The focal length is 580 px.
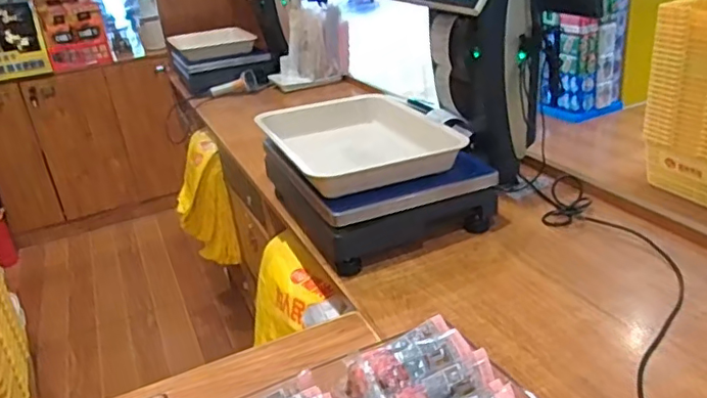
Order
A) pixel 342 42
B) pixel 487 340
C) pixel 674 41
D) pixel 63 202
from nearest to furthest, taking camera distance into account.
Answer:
pixel 487 340 < pixel 342 42 < pixel 674 41 < pixel 63 202

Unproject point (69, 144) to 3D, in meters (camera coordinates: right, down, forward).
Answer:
(-1.224, -0.234, 2.528)

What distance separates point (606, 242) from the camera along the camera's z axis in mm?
850

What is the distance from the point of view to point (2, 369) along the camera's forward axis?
1.16m

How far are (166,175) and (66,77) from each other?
591mm

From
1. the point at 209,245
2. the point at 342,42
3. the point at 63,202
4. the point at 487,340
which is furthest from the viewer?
the point at 63,202

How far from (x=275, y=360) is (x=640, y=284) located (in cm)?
47.4

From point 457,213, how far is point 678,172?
2026 mm

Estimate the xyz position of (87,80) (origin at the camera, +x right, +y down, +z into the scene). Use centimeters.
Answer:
(-114.0, -50.8, 250.5)

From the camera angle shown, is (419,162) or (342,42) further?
(342,42)

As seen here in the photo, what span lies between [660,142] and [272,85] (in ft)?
5.73

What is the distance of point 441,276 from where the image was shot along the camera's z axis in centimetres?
81.8

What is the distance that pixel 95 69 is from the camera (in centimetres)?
251.8

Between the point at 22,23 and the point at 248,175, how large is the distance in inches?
69.03

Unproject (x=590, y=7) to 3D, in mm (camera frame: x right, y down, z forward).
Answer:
(341, -276, 833)

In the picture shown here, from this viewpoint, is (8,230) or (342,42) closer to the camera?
(342,42)

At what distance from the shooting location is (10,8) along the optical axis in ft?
7.76

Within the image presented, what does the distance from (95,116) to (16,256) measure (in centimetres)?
67.6

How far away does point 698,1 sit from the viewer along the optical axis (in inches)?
88.78

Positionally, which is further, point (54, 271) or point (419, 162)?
point (54, 271)

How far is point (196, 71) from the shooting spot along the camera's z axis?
184.4cm

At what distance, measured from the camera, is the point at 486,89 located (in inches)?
36.74

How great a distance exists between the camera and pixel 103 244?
100.88 inches
